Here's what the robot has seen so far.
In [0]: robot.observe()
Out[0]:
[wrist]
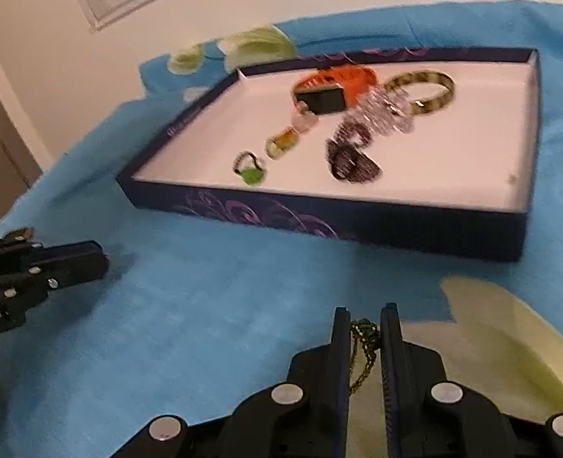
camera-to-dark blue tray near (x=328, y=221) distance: 195 millimetres
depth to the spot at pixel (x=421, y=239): 170 millimetres
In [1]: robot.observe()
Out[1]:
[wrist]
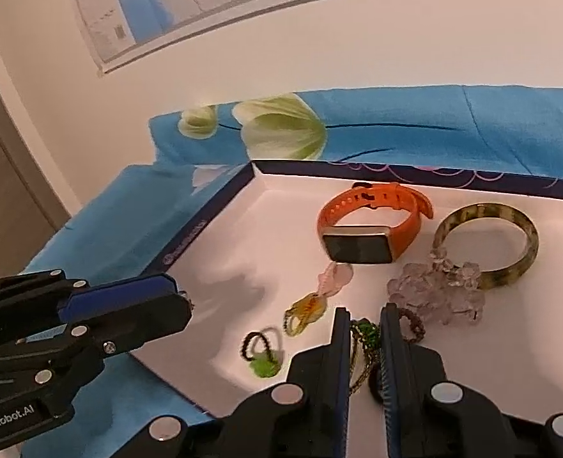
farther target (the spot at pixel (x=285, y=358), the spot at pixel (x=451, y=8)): The spot at pixel (x=451, y=8)
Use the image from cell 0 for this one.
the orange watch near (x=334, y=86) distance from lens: 286 millimetres
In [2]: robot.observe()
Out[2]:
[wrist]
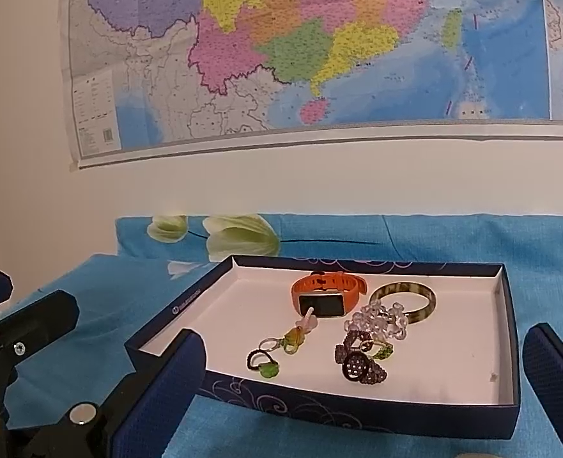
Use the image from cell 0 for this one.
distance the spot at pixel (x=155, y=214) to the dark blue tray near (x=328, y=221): 159 millimetres
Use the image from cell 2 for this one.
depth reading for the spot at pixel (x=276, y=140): 494 millimetres
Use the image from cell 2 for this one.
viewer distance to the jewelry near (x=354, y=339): 299 millimetres
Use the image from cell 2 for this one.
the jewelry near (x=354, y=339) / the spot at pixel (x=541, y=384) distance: 221 millimetres
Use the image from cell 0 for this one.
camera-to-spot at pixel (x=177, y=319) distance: 207 millimetres
